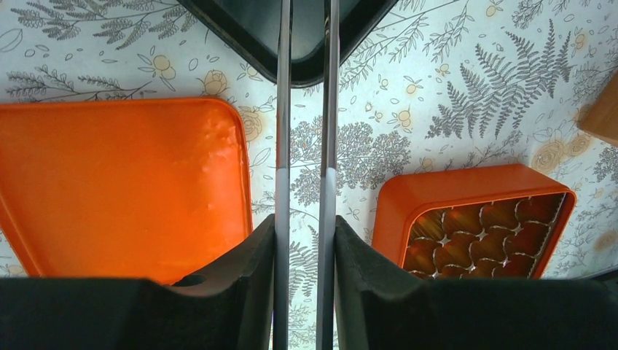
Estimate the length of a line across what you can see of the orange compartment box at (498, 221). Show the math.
Actual size ≈ 19.6 cm
Opposite edges: (375, 222), (567, 221)
Size in the image = √((567 - 375)² + (222 - 221)²) = 192 px
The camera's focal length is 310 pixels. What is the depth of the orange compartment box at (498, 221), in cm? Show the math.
Distance = focal length · actual size / size in the image = 310 · 19.6 / 192 = 31.6 cm
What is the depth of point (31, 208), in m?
0.245
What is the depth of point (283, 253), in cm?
11.9
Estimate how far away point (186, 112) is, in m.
0.238
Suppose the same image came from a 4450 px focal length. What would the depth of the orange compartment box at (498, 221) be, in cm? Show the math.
Distance = focal length · actual size / size in the image = 4450 · 19.6 / 192 = 454.3 cm
